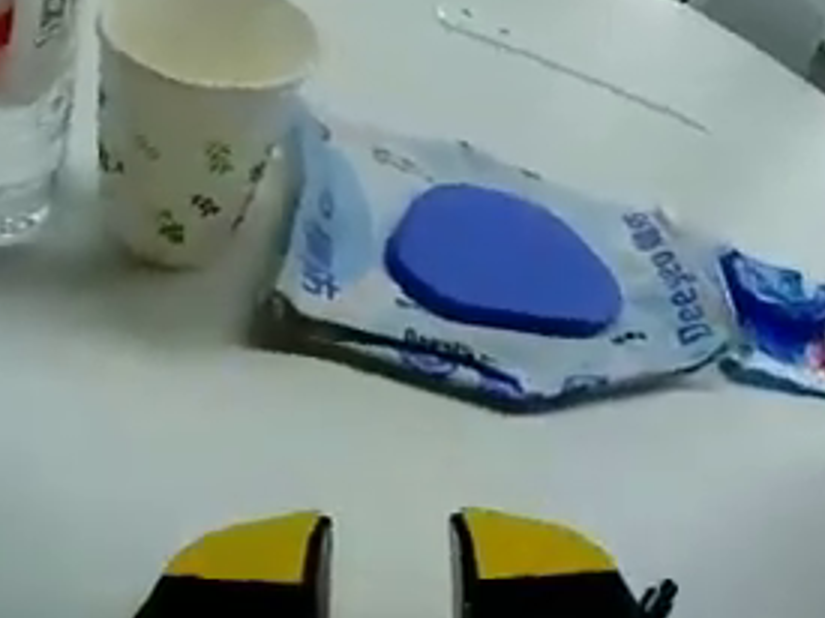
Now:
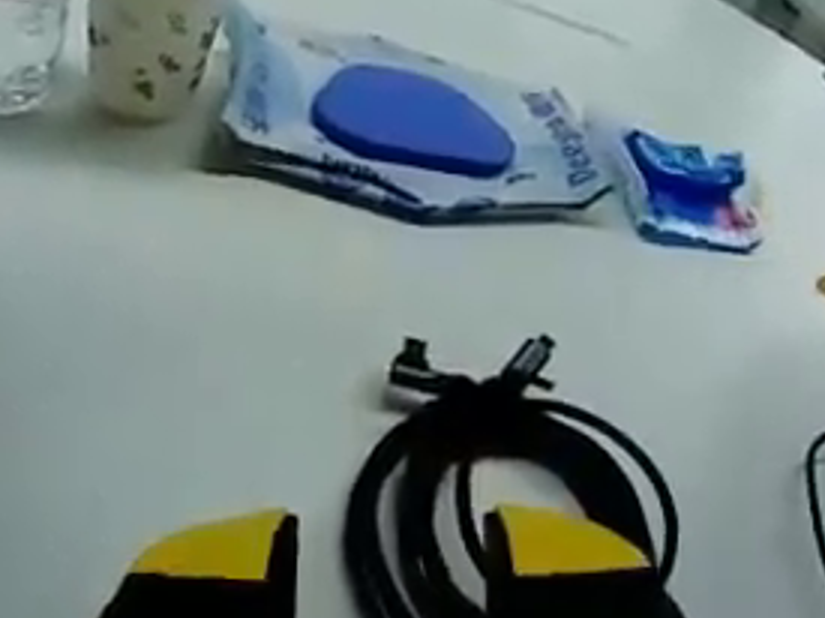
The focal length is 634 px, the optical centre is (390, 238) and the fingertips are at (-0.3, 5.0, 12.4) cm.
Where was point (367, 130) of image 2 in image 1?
[456, 284]
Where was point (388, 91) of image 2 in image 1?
[480, 223]
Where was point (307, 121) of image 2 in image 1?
[382, 272]
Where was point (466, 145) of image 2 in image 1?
[569, 298]
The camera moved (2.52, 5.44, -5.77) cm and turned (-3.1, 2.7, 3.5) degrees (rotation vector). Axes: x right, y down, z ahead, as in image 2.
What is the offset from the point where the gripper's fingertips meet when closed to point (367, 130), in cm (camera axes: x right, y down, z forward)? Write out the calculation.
Match in image 1: (456, 284)
Lens distortion: small
With the camera's turn undone = (456, 284) rotated by (3.1, -2.7, -3.5) degrees = (427, 246)
Parallax in y = 246 − 130 = 116 px
Pixels from centre = 246 − 238 = 8 px
Depth = (focal length × move down − pixels from centre × move ahead) / parallax = (634 × 5.44 − 8 × (-5.77)) / 116 = (3448.96 − (-46.16)) / 116 = 3495.12 / 116 = 30.1 cm
Right of the camera = (x − centre x) × depth / focal length = (367 − 390) × 30.1 / 634 = -1.1 cm
Down from the camera = (y − centre y) × depth / focal length = (130 − 238) × 30.1 / 634 = -5.1 cm
From the fingertips = (right, down, depth) − fingertips = (-1.1, -5.1, 30.1) − (-0.3, 5.0, 12.4) = (-0.8, -10.1, 17.7) cm
If I closed now, would that point be between the fingertips? no
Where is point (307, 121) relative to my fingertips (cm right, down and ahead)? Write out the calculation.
Match in image 1: (382, 272)
Lens distortion: small
With the camera's turn undone = (382, 272) rotated by (3.1, -2.7, -3.5) degrees = (353, 239)
Parallax in y = 239 − 121 = 118 px
Pixels from centre = 239 − 238 = 1 px
Depth = (focal length × move down − pixels from centre × move ahead) / parallax = (634 × 5.44 − 1 × (-5.77)) / 118 = (3448.96 − (-5.77)) / 118 = 3454.73 / 118 = 29.3 cm
Right of the camera = (x − centre x) × depth / focal length = (307 − 390) × 29.3 / 634 = -3.8 cm
Down from the camera = (y − centre y) × depth / focal length = (121 − 238) × 29.3 / 634 = -5.4 cm
From the fingertips = (right, down, depth) − fingertips = (-3.8, -5.4, 29.3) − (-0.3, 5.0, 12.4) = (-3.5, -10.4, 16.9) cm
If I closed now, would that point be between the fingertips? no
